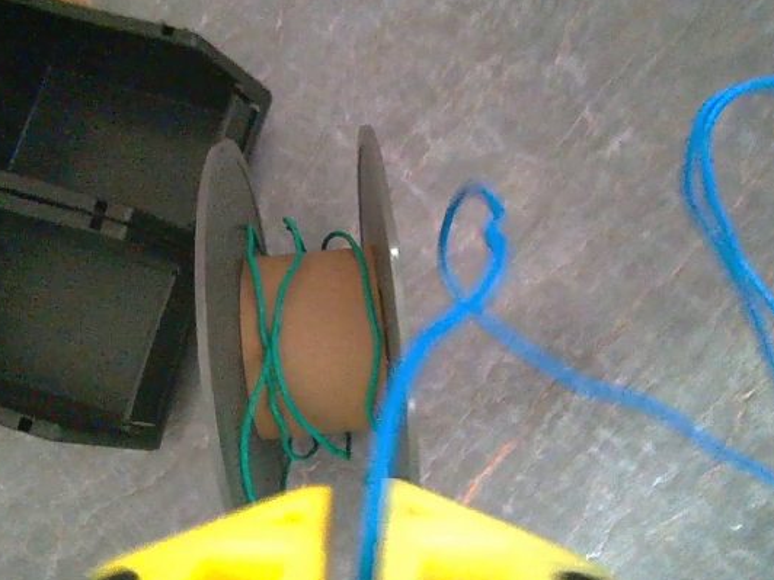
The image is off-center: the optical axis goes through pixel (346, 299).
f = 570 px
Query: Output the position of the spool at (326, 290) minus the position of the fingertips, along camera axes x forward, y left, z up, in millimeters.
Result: (160, 10, 39)
